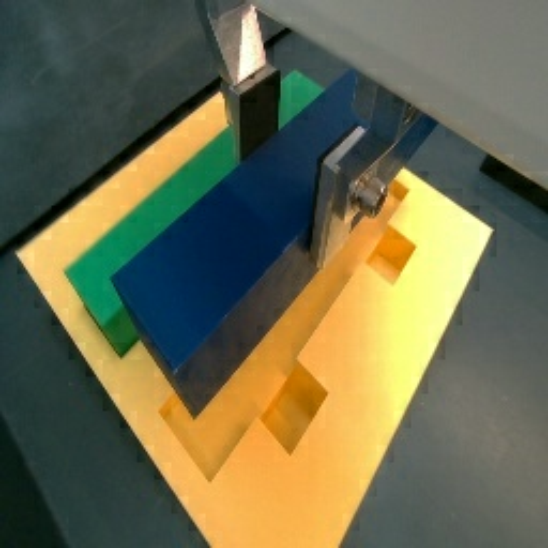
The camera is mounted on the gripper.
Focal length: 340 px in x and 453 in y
Operator: Between pixel (506, 403) and pixel (268, 399), how far is it in metres? Leave out the unit.
Robot: 0.17
Operator: which is deeper pixel (93, 168) or pixel (108, 307)
Robot: pixel (93, 168)
Operator: How far into the scene is pixel (506, 403), counting from the camera in metres? Leave out the unit.
Robot: 0.23
Operator: How far is pixel (67, 22) from where the picture was taken in metres? Leave out the unit.
Robot: 0.30
Operator: How far does pixel (369, 268) sit from pixel (93, 168) in metres? Leave out the unit.
Robot: 0.26
Operator: How far apart, point to point, are pixel (67, 22) and pixel (108, 307) in metres? Leave out the unit.
Robot: 0.24
Operator: For pixel (369, 268) and pixel (103, 320), which is farther from the camera?
Robot: pixel (369, 268)
